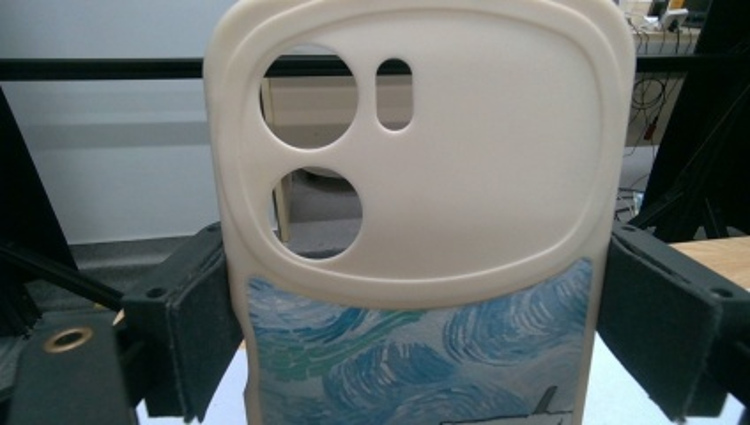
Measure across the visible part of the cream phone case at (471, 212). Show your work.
True size ≈ 7.7 cm
Opposite edges: (220, 212), (612, 212)
Apparent size = 612 − 220 = 392 px
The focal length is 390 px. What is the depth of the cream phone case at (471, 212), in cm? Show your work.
Distance from the camera = focal length × true size ÷ apparent size = 390 × 7.7 ÷ 392 = 7.7 cm
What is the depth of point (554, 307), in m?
0.079
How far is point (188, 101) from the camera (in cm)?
113.2
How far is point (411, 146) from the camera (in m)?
0.070
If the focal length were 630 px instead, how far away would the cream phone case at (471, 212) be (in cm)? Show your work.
Distance from the camera = focal length × true size ÷ apparent size = 630 × 7.7 ÷ 392 = 12.4 cm
